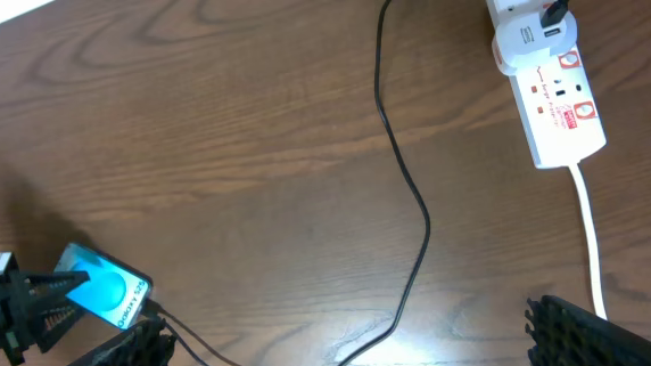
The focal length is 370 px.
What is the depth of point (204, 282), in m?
0.482
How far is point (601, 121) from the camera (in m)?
0.384
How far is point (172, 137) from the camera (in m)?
0.500
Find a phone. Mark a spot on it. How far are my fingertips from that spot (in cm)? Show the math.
Where the fingertips would meet: at (333, 339), depth: about 9.5 cm
Phone: at (112, 295), depth: about 49.5 cm
Forward = object depth - fingertip depth = 49.5 - 9.5 = 40.0 cm
Right of the fingertips: about -30.0 cm
Down from the fingertips: about 8.9 cm
Distance = sqrt(forward^2 + right^2 + down^2) = sqrt(40.0^2 + (-30.0)^2 + 8.9^2) = 50.8 cm
